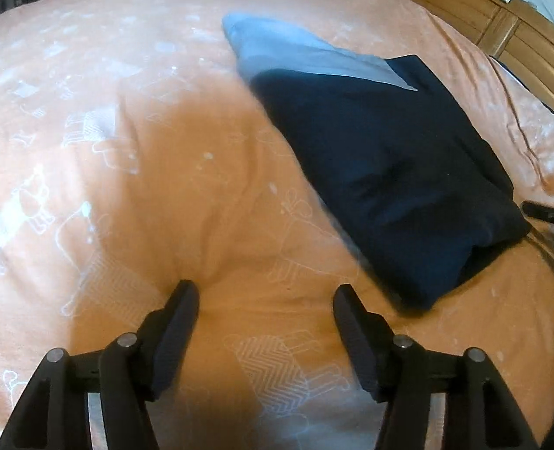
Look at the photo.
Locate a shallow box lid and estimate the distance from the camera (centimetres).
Not in view.
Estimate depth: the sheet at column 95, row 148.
About 11.8 cm.
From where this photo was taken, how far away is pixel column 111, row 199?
About 10.9 cm.
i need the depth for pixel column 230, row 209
About 13.6 cm.
